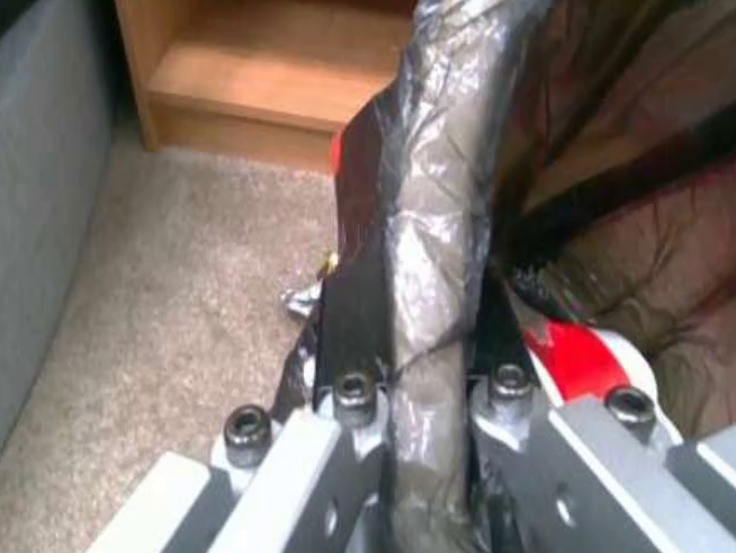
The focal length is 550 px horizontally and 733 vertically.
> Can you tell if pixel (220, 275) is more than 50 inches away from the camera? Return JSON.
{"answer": false}
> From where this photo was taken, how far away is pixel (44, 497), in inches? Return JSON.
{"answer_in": 17.5}
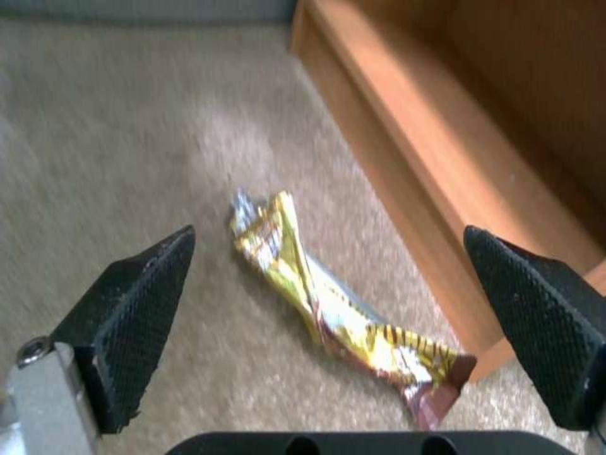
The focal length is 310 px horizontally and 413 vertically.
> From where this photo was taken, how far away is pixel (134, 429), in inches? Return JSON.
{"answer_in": 9.0}
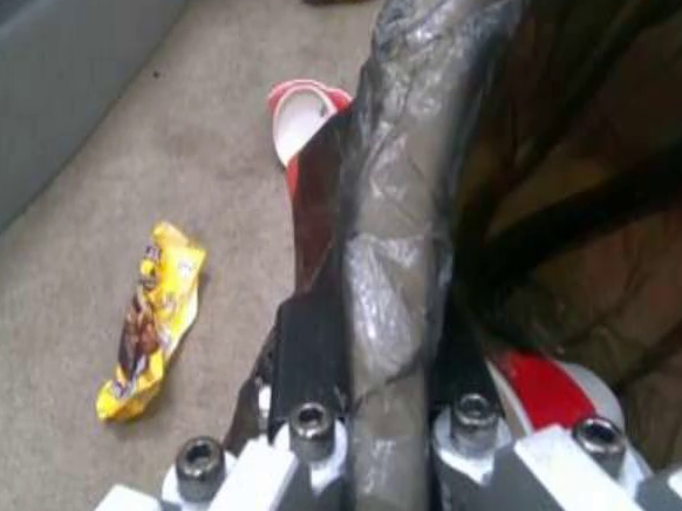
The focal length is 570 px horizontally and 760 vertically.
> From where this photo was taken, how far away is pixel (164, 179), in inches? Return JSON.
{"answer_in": 31.0}
